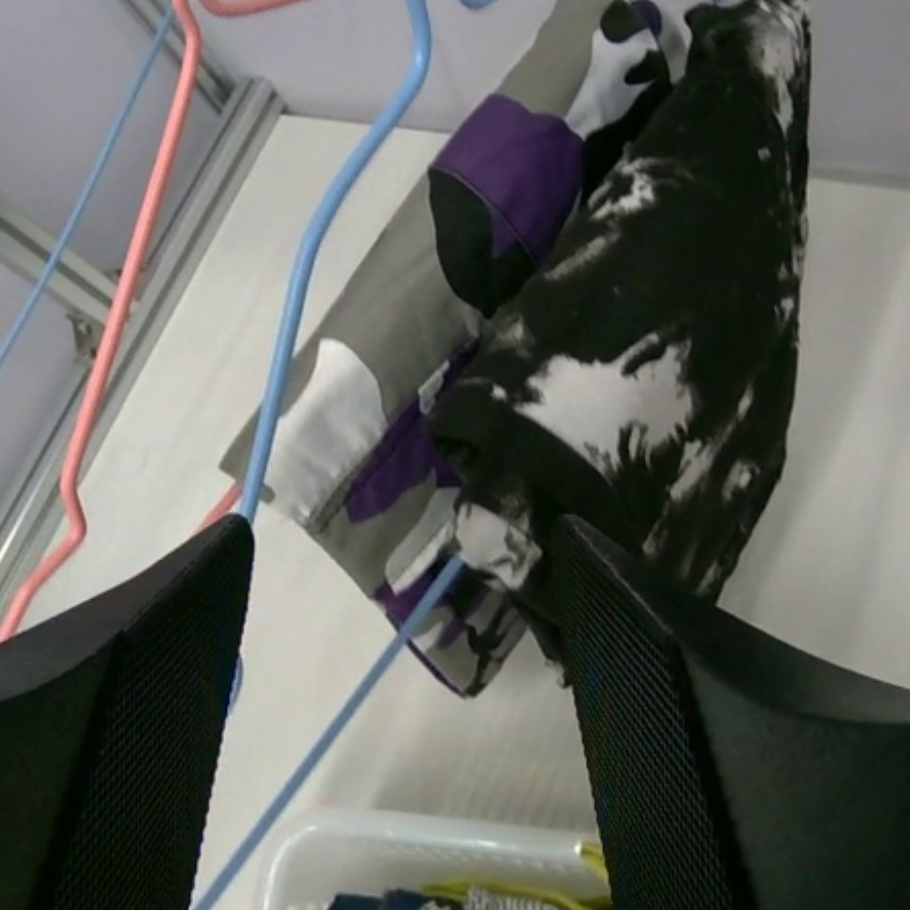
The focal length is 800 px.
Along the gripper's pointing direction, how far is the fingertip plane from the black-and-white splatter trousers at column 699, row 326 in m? 0.112 meters
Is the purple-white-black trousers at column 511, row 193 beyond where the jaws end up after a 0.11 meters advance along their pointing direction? Yep
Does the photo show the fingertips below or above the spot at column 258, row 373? Below
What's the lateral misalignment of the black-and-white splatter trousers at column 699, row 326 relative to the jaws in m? Right 0.097 meters
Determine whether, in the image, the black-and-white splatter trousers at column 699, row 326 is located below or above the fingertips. Above
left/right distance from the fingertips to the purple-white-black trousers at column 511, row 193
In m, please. Right 0.040 meters
